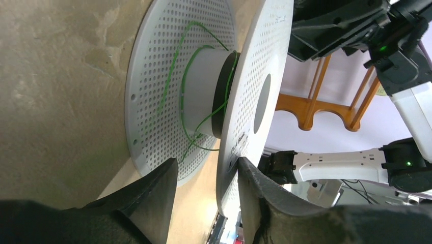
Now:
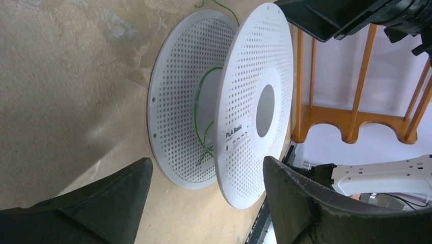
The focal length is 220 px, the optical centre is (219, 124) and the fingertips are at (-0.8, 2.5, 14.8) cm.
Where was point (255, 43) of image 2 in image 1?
[268, 29]
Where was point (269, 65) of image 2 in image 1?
[274, 52]
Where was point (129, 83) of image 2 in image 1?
[88, 69]
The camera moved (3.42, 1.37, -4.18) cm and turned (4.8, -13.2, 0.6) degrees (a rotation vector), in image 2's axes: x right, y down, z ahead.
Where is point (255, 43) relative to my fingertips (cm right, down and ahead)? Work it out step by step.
Match in image 1: (268, 29)
Lens distortion: small
Corrected for the turn = (268, 29) rotated by (-4.8, 13.2, -0.6) degrees = (321, 43)
Disparity in x = 321 − 255 = 66 px
Pixels from centre = 321 − 219 = 102 px
Depth = (focal length × move right − pixels from centre × move ahead) / disparity = (220 × 3.42 − 102 × (-4.18)) / 66 = (752.4 − (-426.36)) / 66 = 1178.76 / 66 = 17.9 cm
Right of the camera = (x − centre x) × depth / focal length = (255 − 219) × 17.9 / 220 = 2.9 cm
Down from the camera = (y − centre y) × depth / focal length = (43 − 124) × 17.9 / 220 = -6.6 cm
From the fingertips = (right, down, depth) − fingertips = (2.9, -6.6, 17.9) − (-0.8, 2.5, 14.8) = (3.7, -9.1, 3.1) cm
Between the fingers? no
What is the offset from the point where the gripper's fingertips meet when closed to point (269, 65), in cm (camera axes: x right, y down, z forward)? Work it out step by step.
Match in image 1: (274, 52)
Lens distortion: small
Corrected for the turn = (274, 52) rotated by (-4.8, 13.2, -0.6) degrees = (329, 66)
Disparity in x = 329 − 269 = 60 px
Pixels from centre = 329 − 219 = 110 px
Depth = (focal length × move right − pixels from centre × move ahead) / disparity = (220 × 3.42 − 110 × (-4.18)) / 60 = (752.4 − (-459.8)) / 60 = 1212.2 / 60 = 20.2 cm
Right of the camera = (x − centre x) × depth / focal length = (269 − 219) × 20.2 / 220 = 4.6 cm
Down from the camera = (y − centre y) × depth / focal length = (65 − 124) × 20.2 / 220 = -5.4 cm
From the fingertips = (right, down, depth) − fingertips = (4.6, -5.4, 20.2) − (-0.8, 2.5, 14.8) = (5.4, -7.9, 5.4) cm
Between the fingers? no
